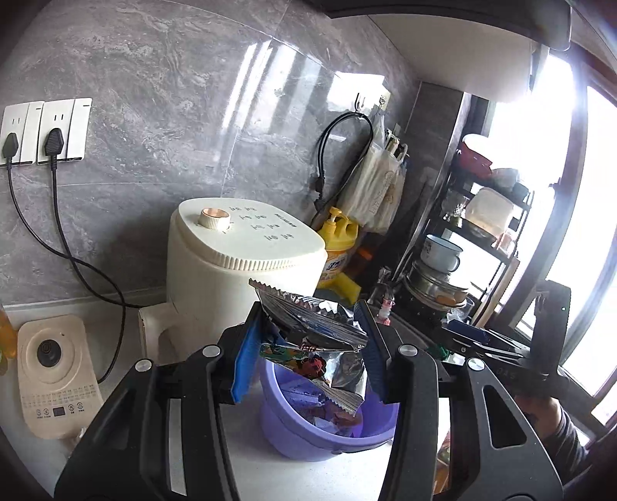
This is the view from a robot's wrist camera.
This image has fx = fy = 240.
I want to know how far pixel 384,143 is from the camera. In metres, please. approx. 0.583m
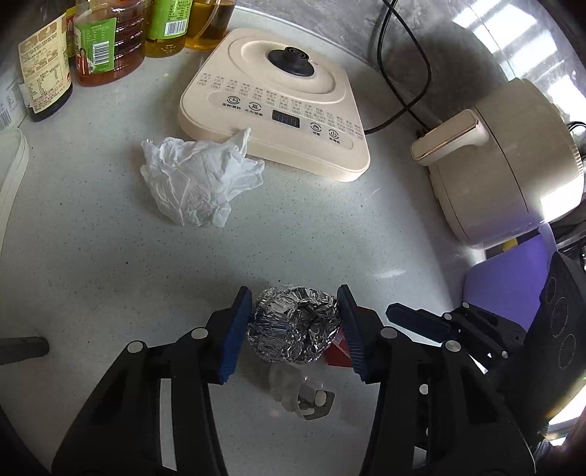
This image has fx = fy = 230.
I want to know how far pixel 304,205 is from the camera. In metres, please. approx. 0.177m
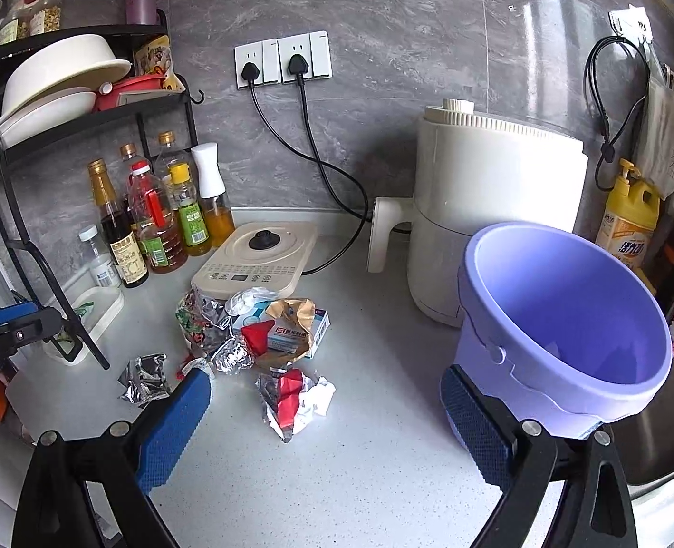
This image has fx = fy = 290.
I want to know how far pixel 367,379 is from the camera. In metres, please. approx. 0.300m
